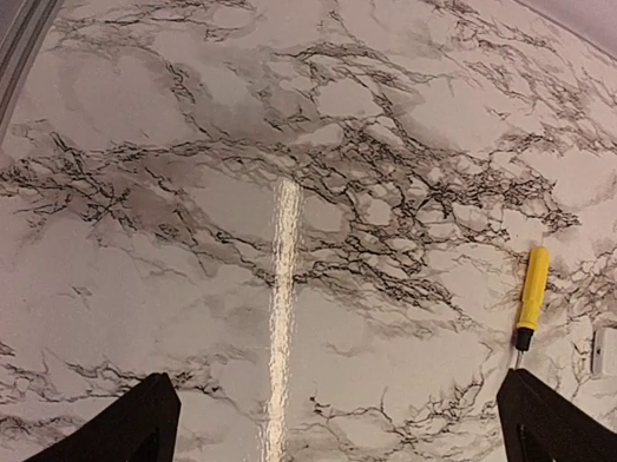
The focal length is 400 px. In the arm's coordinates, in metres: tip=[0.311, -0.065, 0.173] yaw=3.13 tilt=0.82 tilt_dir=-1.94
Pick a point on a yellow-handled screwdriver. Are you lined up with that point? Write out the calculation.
Yellow-handled screwdriver: pixel (532, 297)
Where the gripper would land if lowered straight down: (250, 357)
Error right in the picture ≈ 0.240 m
Error up in the picture ≈ 0.035 m
Picture right, in the arm's axes = (cos(yaw), sin(yaw)) = (cos(3.13), sin(3.13)) = (-1.000, 0.012)
Picture up, in the arm's axes = (-sin(yaw), cos(yaw)) = (-0.012, -1.000)
Move = error right × picture right + error up × picture up = 0.240 × (-1.000, 0.012) + 0.035 × (-0.012, -1.000) = (-0.240, -0.032) m
Goal = tip + move = (0.311, -0.065) + (-0.240, -0.032) = (0.071, -0.097) m
Length of the move = √((-0.240)² + (-0.032)²) = 0.242 m
Lined up (within 0.02 m)? 0.242 ≥ 0.02, so no
